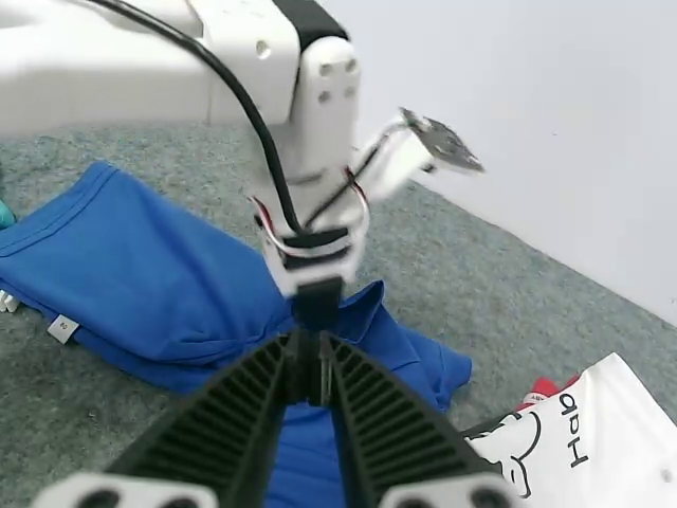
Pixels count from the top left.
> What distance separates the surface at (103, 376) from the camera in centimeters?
30.1
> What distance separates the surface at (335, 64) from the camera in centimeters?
16.5
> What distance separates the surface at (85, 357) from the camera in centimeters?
30.5
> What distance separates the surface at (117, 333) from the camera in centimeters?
31.1
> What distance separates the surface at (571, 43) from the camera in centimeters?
47.5
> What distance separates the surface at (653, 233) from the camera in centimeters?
54.4
